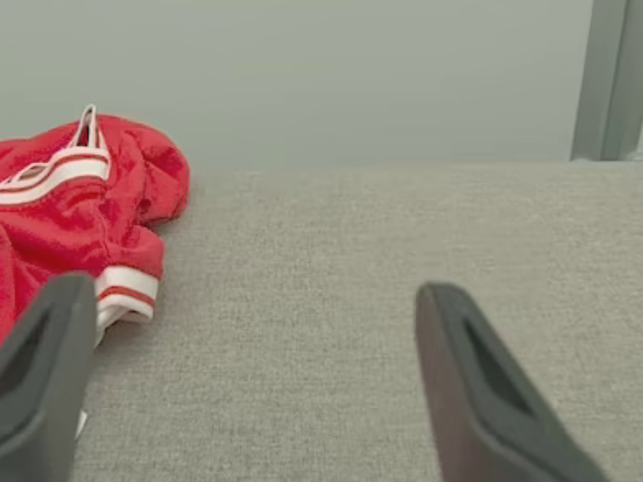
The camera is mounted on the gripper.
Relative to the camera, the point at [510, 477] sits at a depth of 77 millimeters.
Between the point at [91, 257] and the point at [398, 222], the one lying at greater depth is the point at [398, 222].
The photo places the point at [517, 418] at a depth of 83 millimeters.
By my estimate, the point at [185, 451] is 272 millimeters from the camera.
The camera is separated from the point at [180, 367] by 309 millimeters.
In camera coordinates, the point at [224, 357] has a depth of 314 millimeters.
